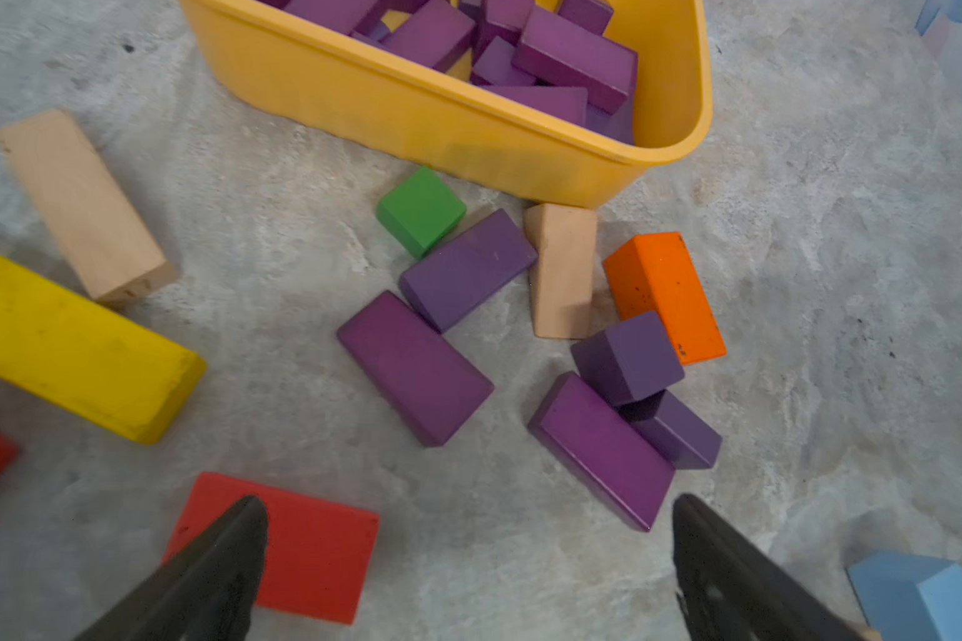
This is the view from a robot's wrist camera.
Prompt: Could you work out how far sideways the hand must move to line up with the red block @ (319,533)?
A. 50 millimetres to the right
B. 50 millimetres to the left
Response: B. 50 millimetres to the left

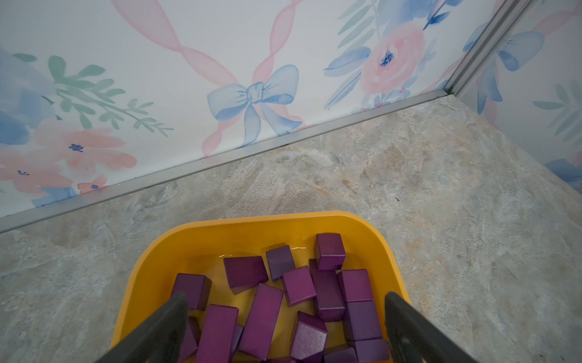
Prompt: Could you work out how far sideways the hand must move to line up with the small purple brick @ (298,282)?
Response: 12 millimetres to the right

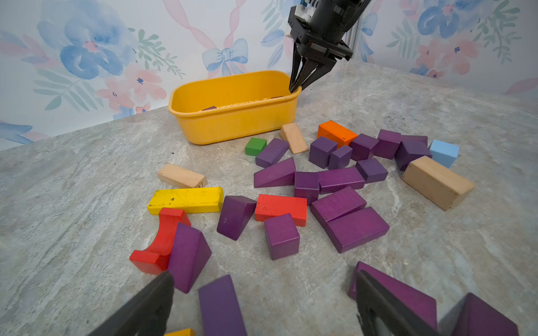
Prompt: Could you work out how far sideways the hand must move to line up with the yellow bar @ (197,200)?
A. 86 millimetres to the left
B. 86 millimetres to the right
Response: A. 86 millimetres to the left

